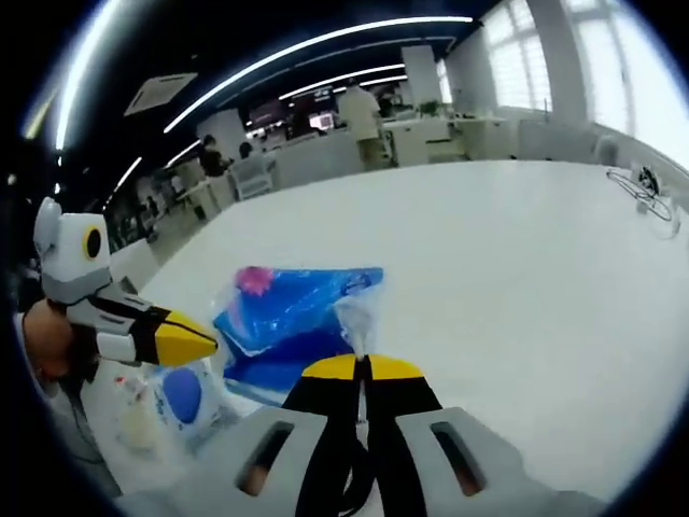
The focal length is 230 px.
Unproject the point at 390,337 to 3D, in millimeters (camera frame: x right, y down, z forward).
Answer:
(41, 102, 257)

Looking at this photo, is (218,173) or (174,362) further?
(218,173)

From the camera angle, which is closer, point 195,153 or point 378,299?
point 378,299

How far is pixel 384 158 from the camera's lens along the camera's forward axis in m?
2.650

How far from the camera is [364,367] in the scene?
9.9 centimetres

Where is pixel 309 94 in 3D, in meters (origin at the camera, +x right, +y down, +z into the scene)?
(-0.668, -2.267, 2.648)

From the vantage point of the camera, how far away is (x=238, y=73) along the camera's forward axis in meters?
2.669

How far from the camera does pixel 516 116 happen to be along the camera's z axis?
2349mm

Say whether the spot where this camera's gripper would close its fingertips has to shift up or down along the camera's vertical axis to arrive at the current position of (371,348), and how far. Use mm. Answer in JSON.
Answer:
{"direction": "down", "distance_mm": 57}

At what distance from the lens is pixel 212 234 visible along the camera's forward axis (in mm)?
762

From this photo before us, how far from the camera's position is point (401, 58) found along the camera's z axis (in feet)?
12.280

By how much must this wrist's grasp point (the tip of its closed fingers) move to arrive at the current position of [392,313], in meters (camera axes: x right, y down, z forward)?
(0.036, 0.024, 0.159)

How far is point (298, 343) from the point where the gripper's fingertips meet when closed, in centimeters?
4.7

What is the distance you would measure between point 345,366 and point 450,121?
10.381 ft

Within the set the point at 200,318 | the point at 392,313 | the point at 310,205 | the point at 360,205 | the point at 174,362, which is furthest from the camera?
the point at 310,205

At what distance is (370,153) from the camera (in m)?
2.529

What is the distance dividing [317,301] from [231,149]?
211.87 inches

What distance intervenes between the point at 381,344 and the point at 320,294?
14.4 centimetres

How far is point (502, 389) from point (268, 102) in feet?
12.601

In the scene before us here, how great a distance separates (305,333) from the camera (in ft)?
0.424

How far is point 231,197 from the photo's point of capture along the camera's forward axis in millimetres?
3192

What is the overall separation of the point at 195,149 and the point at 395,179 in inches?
212.31

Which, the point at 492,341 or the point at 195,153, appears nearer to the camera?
the point at 492,341

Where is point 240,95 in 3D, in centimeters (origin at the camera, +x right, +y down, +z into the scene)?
(-252.8, -344.1, 363.2)

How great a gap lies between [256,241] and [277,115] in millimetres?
3203

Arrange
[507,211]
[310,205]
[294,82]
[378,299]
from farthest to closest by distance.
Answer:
[294,82], [310,205], [507,211], [378,299]

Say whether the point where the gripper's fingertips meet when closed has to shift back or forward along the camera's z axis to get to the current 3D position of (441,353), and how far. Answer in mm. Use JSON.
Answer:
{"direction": "forward", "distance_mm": 93}
